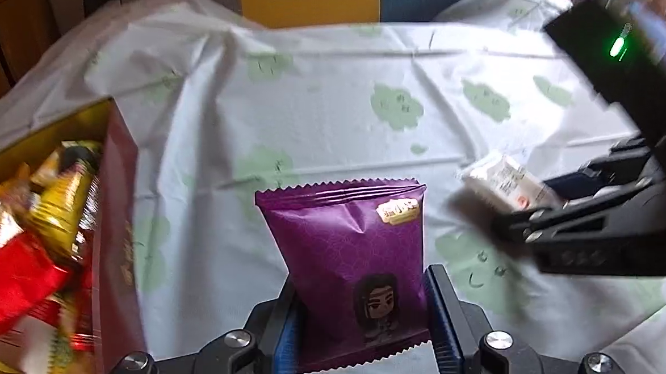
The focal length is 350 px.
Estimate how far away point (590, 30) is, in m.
0.092
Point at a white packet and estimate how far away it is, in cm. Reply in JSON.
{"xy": [505, 184], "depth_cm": 21.5}
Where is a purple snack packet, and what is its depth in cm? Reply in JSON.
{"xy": [350, 255], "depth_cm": 9.2}
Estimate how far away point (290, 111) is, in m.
0.279
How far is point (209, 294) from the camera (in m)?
0.167
